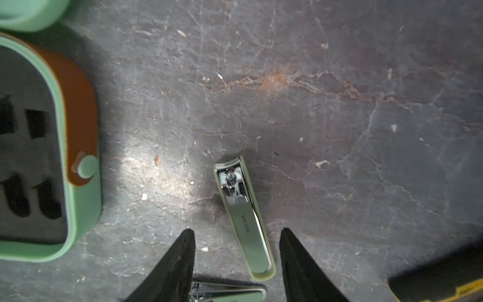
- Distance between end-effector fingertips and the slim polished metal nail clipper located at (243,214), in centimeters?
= 1.7
